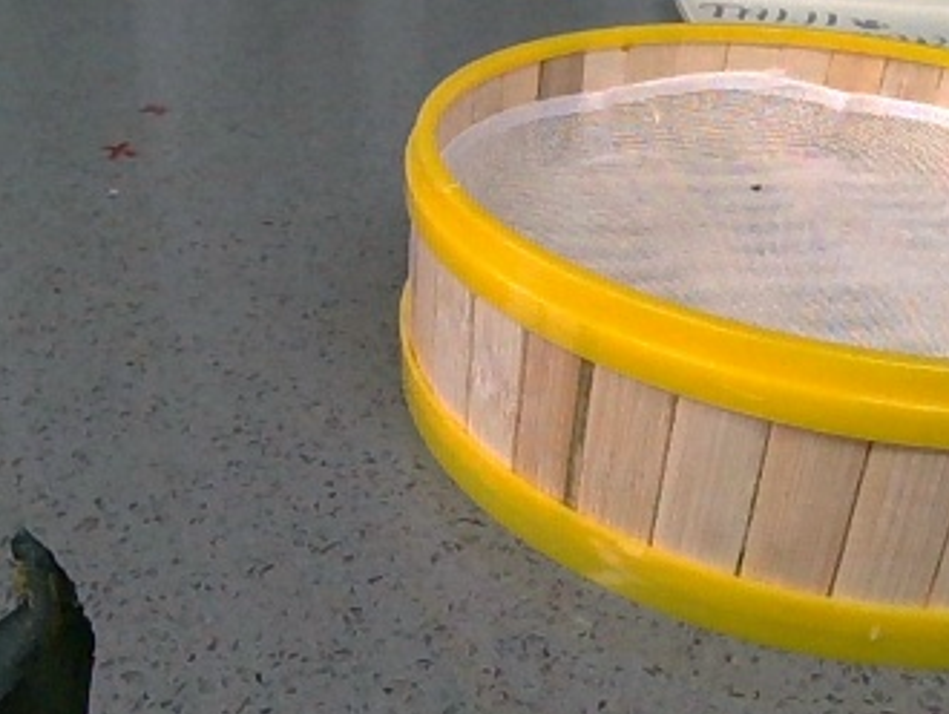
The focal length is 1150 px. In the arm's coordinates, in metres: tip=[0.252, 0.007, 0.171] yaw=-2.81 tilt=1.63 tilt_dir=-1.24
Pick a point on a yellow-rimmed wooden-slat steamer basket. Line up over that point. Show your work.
Yellow-rimmed wooden-slat steamer basket: at (818, 496)
Where the gripper would land: below the image
Gap right in the image ≈ 0.058 m
Gap up in the image ≈ 0.093 m
Image right, in the arm's axes = (cos(yaw), sin(yaw)) = (cos(-2.81), sin(-2.81)) = (-0.946, -0.326)
Image up, in the arm's axes = (-sin(yaw), cos(yaw)) = (0.326, -0.946)
Move = gap right × image right + gap up × image up = 0.058 × (-0.946, -0.326) + 0.093 × (0.326, -0.946) = (-0.025, -0.107) m
Target = tip + move = (0.252, 0.007) + (-0.025, -0.107) = (0.227, -0.100) m
Distance to move = √((-0.025)² + (-0.107)²) = 0.110 m
Lined up before moving (within 0.02 m)? 0.110 ≥ 0.02, so no
